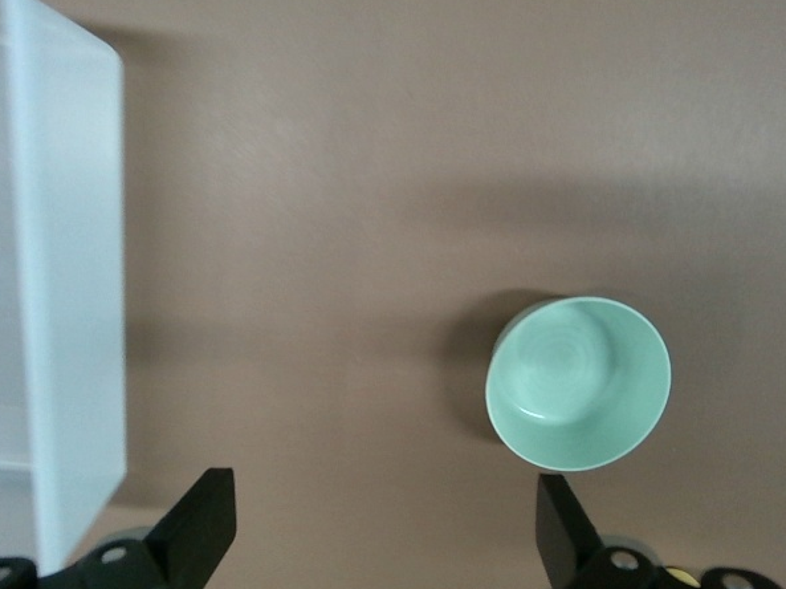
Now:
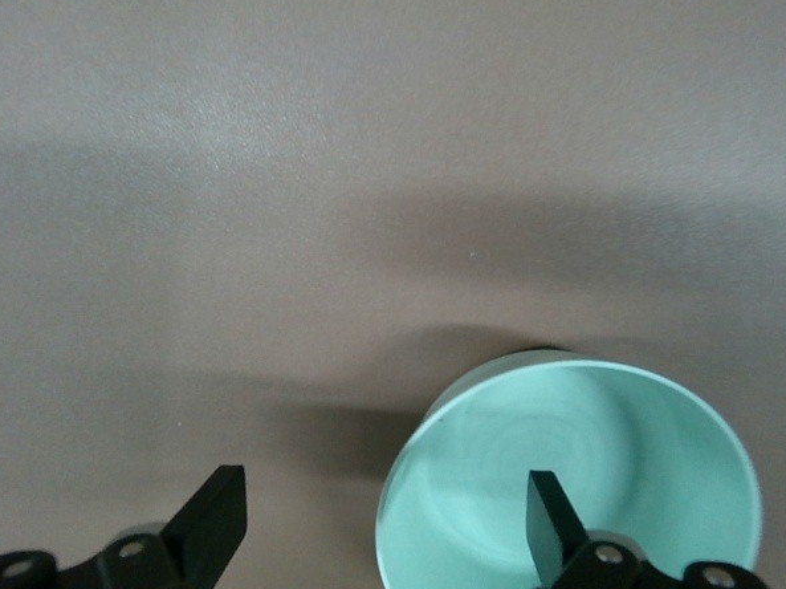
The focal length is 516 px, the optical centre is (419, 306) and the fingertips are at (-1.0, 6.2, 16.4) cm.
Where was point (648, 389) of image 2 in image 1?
[616, 313]
